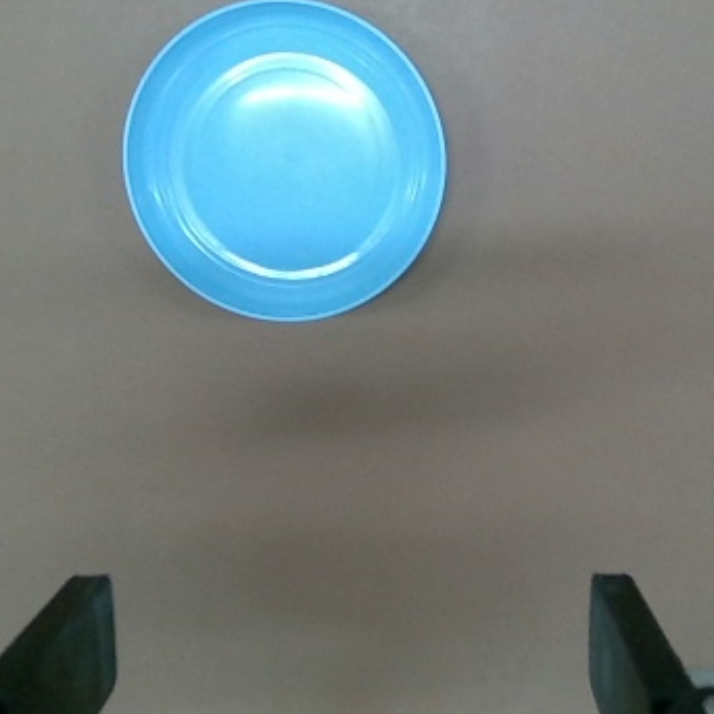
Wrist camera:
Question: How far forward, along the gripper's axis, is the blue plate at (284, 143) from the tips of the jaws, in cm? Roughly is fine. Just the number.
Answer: 36

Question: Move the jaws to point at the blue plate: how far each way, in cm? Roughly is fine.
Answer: 7 to the left / 12 up

